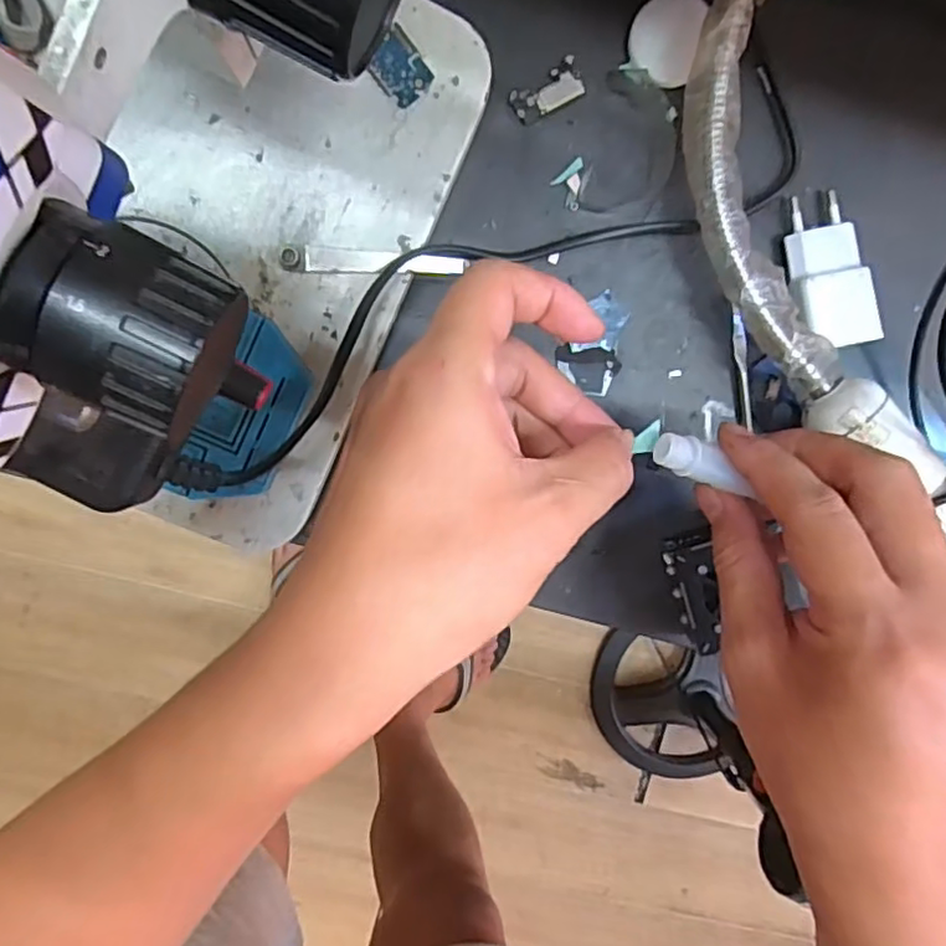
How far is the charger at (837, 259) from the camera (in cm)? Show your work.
Edge pixels: (823, 193), (857, 345)
Actual span ≈ 7.5 cm
Span in pixels = √((857 - 823)² + (345 - 193)²) = 156 px
Focal length ≈ 700 px
Distance = focal length × actual span / span in pixels = 700 × 7.5 / 156 = 33.7 cm
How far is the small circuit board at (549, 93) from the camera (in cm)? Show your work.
Edge pixels: (514, 114), (579, 73)
Actual span ≈ 3.6 cm
Span in pixels = √((579 - 514)² + (114 - 73)²) = 77 px
Distance = focal length × actual span / span in pixels = 700 × 3.6 / 77 = 32.7 cm
